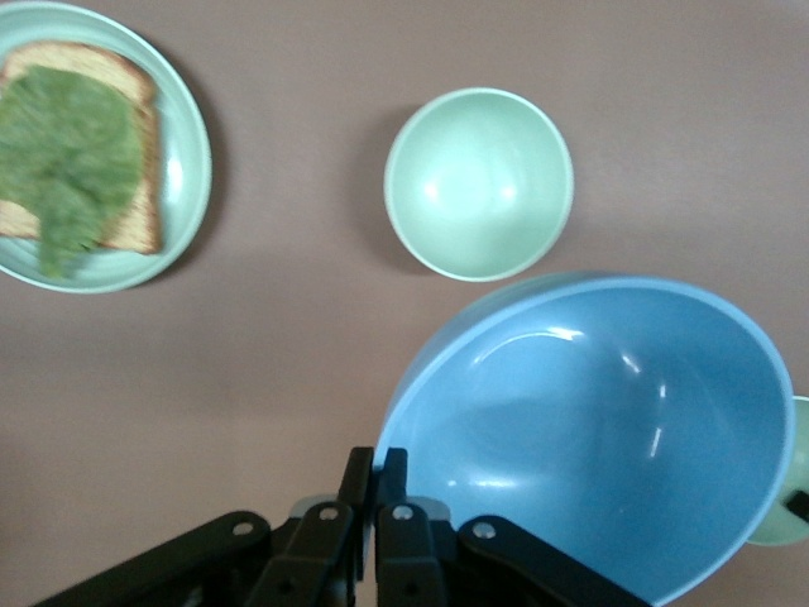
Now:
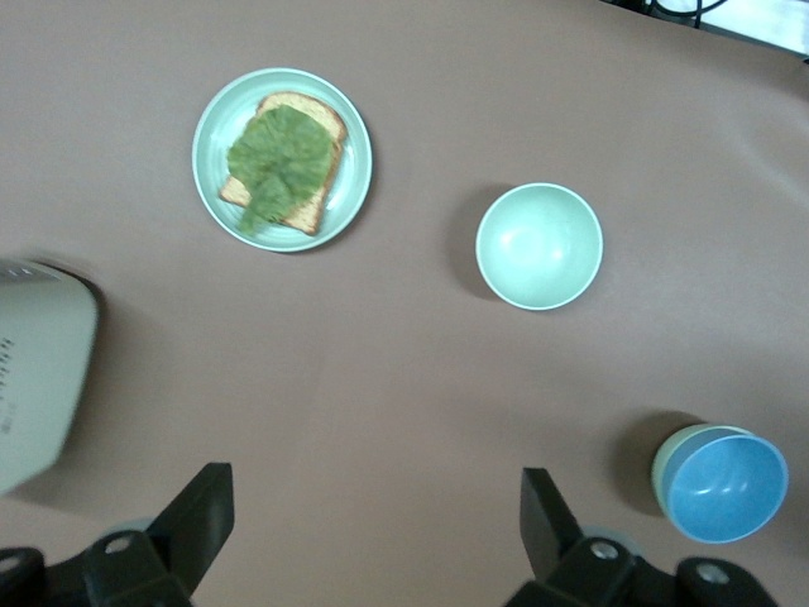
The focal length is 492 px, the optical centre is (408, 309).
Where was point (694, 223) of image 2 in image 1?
[686, 94]
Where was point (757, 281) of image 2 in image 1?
[784, 154]
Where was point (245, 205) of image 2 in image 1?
[38, 236]
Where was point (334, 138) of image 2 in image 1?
[134, 100]
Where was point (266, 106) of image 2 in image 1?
[10, 75]
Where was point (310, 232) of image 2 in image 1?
[148, 250]
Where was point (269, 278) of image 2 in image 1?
[120, 327]
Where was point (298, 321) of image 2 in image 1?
[181, 373]
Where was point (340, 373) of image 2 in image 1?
[260, 424]
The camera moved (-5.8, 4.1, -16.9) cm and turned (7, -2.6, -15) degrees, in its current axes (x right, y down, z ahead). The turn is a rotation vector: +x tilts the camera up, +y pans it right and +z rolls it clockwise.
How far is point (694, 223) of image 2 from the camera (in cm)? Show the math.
Match in image 1: (686, 94)
Lens distortion: small
Without the rotation = (686, 94) rotated by (-7, 2.6, 15) degrees = (744, 237)
Disparity in x = 744 − 694 = 50 px
Pixels from centre = 744 − 408 = 336 px
Depth = (focal length × move right − pixels from centre × move ahead) / disparity = (492 × (-5.8) − 336 × (-16.9)) / 50 = (-2853.6 − (-5678.4)) / 50 = 2824.8 / 50 = 56.5 cm
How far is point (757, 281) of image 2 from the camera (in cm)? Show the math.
Match in image 1: (784, 154)
Lens distortion: small
Without the rotation = (784, 154) rotated by (-7, 2.6, 15) degrees = (833, 319)
Disparity in x = 833 − 757 = 76 px
Pixels from centre = 833 − 408 = 425 px
Depth = (focal length × move right − pixels from centre × move ahead) / disparity = (492 × (-5.8) − 425 × (-16.9)) / 76 = (-2853.6 − (-7182.5)) / 76 = 4328.9 / 76 = 57.0 cm
